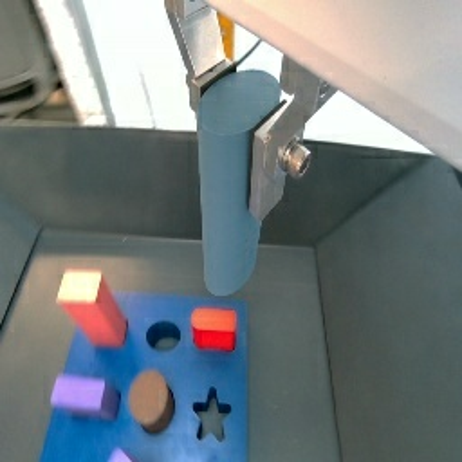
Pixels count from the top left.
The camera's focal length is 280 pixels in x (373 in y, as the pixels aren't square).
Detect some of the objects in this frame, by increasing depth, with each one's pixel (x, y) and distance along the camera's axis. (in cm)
- red rectangular block: [85, 295], 28.5 cm
- purple block: [80, 396], 28.8 cm
- brown oval block: [152, 403], 28.8 cm
- red rectangular block: [213, 329], 32.4 cm
- blue shape sorting board: [190, 372], 35.1 cm

